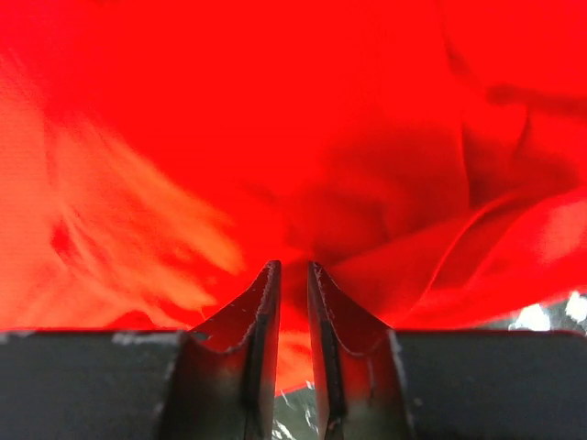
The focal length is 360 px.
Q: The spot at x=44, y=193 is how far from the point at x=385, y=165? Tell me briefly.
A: Best guess: 152 mm.
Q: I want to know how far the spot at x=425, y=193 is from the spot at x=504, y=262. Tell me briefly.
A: About 44 mm apart.
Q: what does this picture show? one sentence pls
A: A close-up of creased red cloth with a pair of dark gripper fingers at the bottom of the frame.
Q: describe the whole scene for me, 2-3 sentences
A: Bright red, wrinkled fabric fills most of the view, with some lighter orange-looking patches on the left. Two dark gripper fingers reach in from the bottom edge. A bit of a dark, speckled surface shows past the cloth at the lower right and between the fingers.
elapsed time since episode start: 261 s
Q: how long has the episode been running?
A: The episode has been running for 261 s.
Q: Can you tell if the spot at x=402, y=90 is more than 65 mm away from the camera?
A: yep
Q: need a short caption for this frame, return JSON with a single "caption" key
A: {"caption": "Dark gripper fingers in front of bright red fabric"}
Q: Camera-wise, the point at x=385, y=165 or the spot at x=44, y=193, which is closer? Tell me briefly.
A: It looks like the point at x=385, y=165 is nearer.
